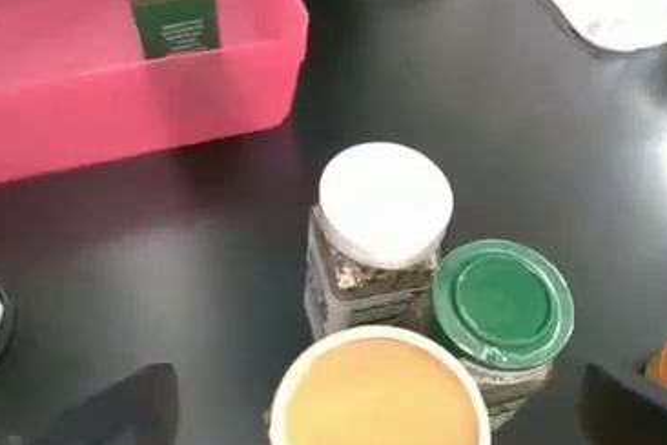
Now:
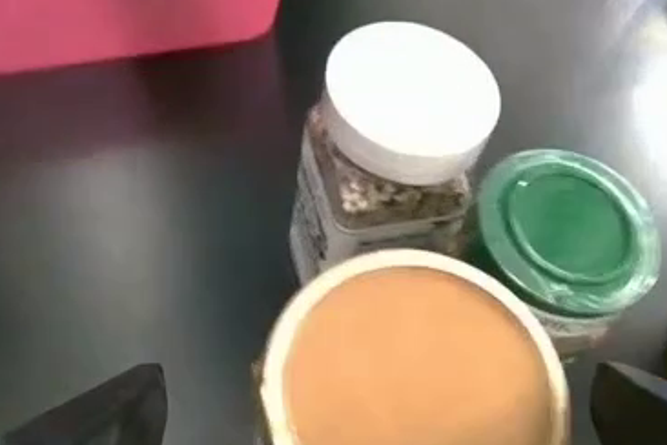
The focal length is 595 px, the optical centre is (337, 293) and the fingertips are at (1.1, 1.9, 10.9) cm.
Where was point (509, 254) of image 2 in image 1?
[454, 325]
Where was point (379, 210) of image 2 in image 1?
[365, 286]
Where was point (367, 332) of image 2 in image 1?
[344, 387]
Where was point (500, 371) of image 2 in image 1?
[440, 414]
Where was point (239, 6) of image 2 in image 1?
[261, 104]
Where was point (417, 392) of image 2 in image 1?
[380, 430]
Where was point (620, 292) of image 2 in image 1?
[540, 351]
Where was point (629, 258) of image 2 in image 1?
[549, 323]
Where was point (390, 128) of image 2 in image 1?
[368, 230]
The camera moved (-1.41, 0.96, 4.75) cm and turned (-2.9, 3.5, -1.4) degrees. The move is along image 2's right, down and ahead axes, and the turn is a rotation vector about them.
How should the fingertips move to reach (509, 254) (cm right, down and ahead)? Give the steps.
Same point in image 1: (454, 325)
Lens distortion: small
With the camera's turn undone = (454, 325) rotated by (2.9, -3.5, 1.4) degrees = (416, 297)
Parallax in x = 416 - 509 = -93 px
Pixels from centre = 416 - 337 = 79 px
Depth = (focal length * move right - pixels from centre * move ahead) / parallax = (595 * (-1.41) - 79 * 4.75) / (-93) = (-838.95 - 375.25) / (-93) = -1214.2 / (-93) = 13.1 cm
Right of the camera = (x - centre x) * depth / focal length = (509 - 337) * 13.1 / 595 = 3.8 cm
Down from the camera = (y - centre y) * depth / focal length = (254 - 293) * 13.1 / 595 = -0.9 cm
Offset = (right, down, depth) - fingertips = (3.8, -0.9, 13.1) - (1.1, 1.9, 10.9) = (2.7, -2.8, 2.2) cm
Between the fingers? no
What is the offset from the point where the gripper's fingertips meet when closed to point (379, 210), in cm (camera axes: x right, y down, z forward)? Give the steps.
Same point in image 1: (365, 286)
Lens distortion: small
With the camera's turn undone = (365, 286) rotated by (2.9, -3.5, 1.4) degrees = (329, 256)
Parallax in x = 329 - 379 = -50 px
Pixels from centre = 329 - 337 = -8 px
Depth = (focal length * move right - pixels from centre * move ahead) / parallax = (595 * (-1.41) - (-8) * 4.75) / (-50) = (-838.95 - (-38)) / (-50) = -800.95 / (-50) = 16.0 cm
Right of the camera = (x - centre x) * depth / focal length = (379 - 337) * 16.0 / 595 = 1.1 cm
Down from the camera = (y - centre y) * depth / focal length = (210 - 293) * 16.0 / 595 = -2.2 cm
Offset = (right, down, depth) - fingertips = (1.1, -2.2, 16.0) - (1.1, 1.9, 10.9) = (0.0, -4.1, 5.1) cm
Between the fingers? no
